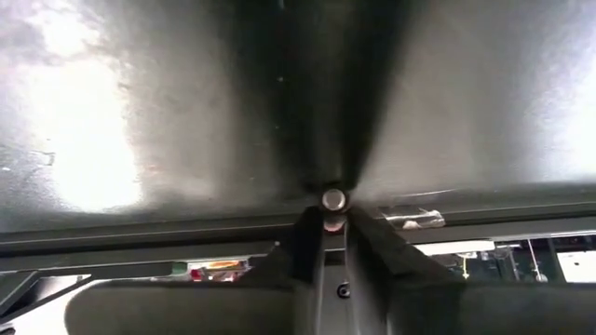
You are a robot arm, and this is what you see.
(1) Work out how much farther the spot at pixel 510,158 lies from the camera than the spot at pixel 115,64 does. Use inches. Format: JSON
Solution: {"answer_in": 1.7}
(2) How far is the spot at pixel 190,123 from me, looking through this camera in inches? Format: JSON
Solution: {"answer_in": 2.9}
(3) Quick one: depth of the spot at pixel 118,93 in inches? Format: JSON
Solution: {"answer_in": 2.5}
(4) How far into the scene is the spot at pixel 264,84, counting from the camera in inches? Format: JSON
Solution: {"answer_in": 2.5}
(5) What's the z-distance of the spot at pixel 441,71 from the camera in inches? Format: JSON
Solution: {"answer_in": 2.5}
